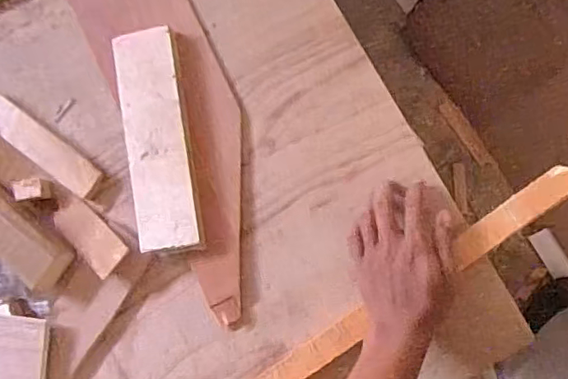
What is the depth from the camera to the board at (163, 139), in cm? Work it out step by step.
Edges: (139, 31), (170, 253)
Actual span across the line of sight ≈ 24.9 cm
Span in the image = √((170 - 139)² + (253 - 31)²) = 224 px
Focal length ≈ 570 px
Depth = focal length · actual span / span in the image = 570 · 24.9 / 224 = 63.4 cm
